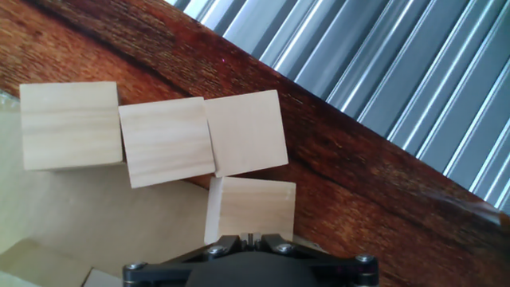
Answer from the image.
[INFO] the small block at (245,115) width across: 5.6 cm
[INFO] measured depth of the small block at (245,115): 27.6 cm
